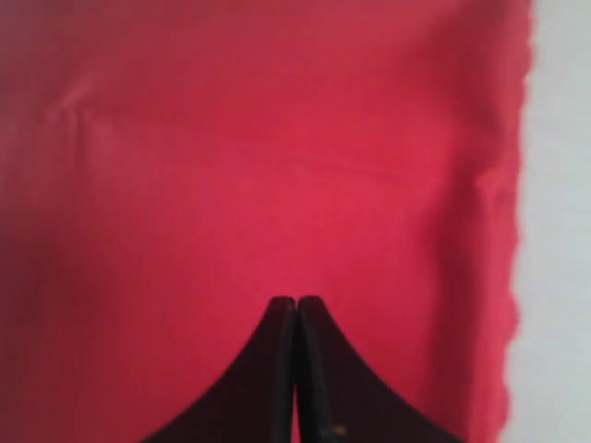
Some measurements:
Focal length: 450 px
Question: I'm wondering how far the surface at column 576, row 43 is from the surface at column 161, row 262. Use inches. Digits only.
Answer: 8.6

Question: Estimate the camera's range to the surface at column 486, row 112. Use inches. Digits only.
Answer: 8.2

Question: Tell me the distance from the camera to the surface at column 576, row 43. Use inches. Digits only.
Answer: 8.3

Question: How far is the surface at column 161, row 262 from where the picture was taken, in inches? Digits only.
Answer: 8.5

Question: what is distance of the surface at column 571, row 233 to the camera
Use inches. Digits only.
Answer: 7.7

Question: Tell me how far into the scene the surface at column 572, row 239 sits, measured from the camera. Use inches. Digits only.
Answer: 7.6

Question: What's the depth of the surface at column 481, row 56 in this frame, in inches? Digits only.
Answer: 8.4

